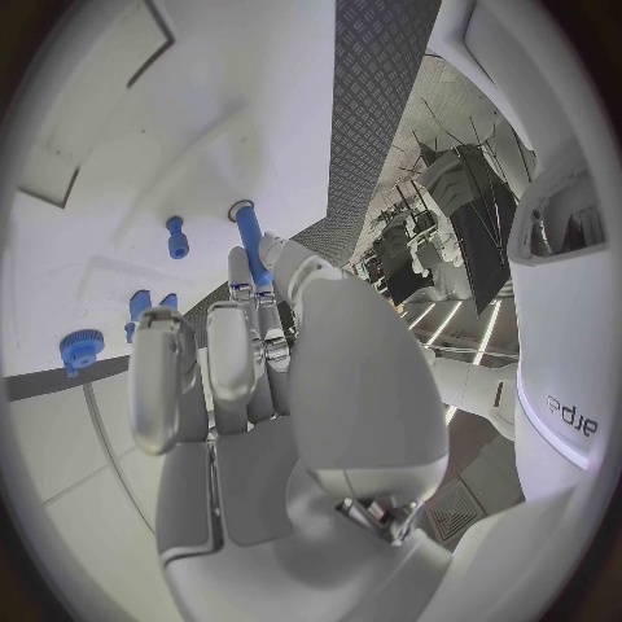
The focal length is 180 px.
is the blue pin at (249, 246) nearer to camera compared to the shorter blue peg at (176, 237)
nope

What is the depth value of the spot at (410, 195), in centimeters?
203.2 cm

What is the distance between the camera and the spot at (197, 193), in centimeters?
8.7 cm

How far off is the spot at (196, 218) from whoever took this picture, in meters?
0.102 m

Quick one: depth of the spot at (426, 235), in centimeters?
220.7 cm

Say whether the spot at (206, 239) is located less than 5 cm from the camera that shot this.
nope

